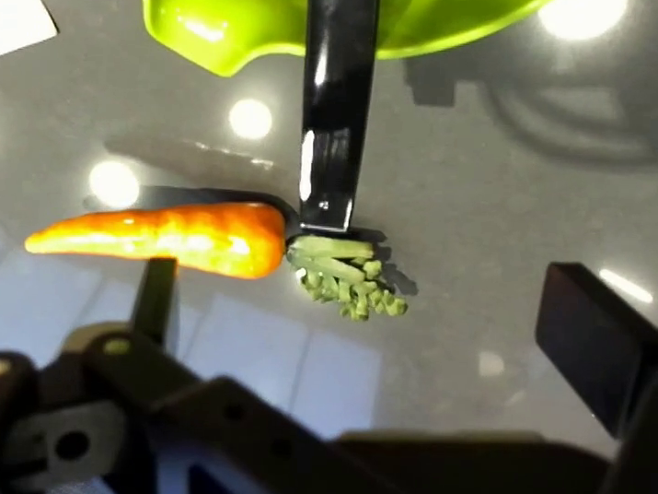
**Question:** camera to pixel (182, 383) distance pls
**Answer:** 4.0 inches

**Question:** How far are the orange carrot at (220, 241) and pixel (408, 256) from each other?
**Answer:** 4.2 inches

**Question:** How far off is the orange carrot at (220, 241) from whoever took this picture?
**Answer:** 13.5 inches

